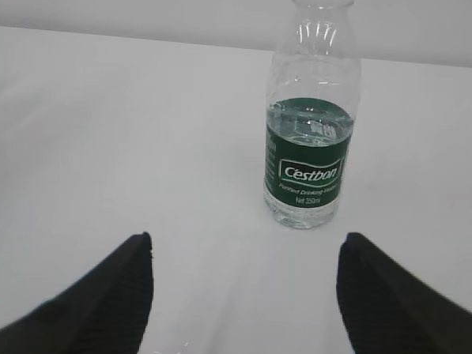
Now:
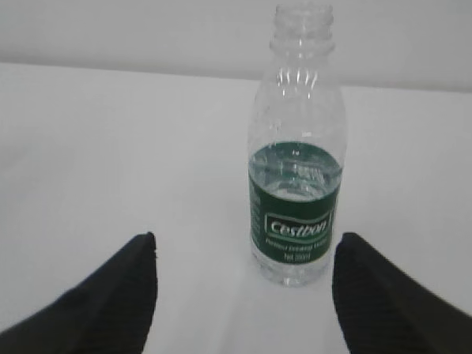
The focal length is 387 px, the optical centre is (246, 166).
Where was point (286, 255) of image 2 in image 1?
[298, 199]
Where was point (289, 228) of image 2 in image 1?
[302, 173]
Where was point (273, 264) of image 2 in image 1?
[284, 207]
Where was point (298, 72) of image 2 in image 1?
[318, 25]
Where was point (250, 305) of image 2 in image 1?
[263, 244]
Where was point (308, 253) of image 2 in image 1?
[319, 197]
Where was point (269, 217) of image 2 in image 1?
[284, 162]
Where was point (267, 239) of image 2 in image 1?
[281, 184]
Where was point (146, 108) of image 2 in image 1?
[165, 69]
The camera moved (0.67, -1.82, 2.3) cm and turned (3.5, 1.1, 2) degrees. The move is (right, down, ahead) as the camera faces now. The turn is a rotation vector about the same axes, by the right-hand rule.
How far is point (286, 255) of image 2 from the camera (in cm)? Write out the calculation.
In image 1: (298, 199)
Lens distortion: small
Corrected for the turn = (298, 199) rotated by (-3.5, -1.1, -2) degrees = (292, 221)
Disparity in y = 221 − 255 = -34 px
Pixels from centre = 221 − 166 = 55 px
Depth = (focal length × move down − pixels from centre × move ahead) ÷ disparity = (387 × (-1.82) − 55 × 2.3) ÷ (-34) = (-704.34 − 126.5) ÷ (-34) = -830.84 ÷ (-34) = 24.4 cm
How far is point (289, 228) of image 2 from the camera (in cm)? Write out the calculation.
In image 1: (302, 173)
Lens distortion: small
Corrected for the turn = (302, 173) rotated by (-3.5, -1.1, -2) degrees = (295, 195)
Disparity in y = 195 − 228 = -33 px
Pixels from centre = 195 − 166 = 29 px
Depth = (focal length × move down − pixels from centre × move ahead) ÷ disparity = (387 × (-1.82) − 29 × 2.3) ÷ (-33) = (-704.34 − 66.7) ÷ (-33) = -771.04 ÷ (-33) = 23.4 cm
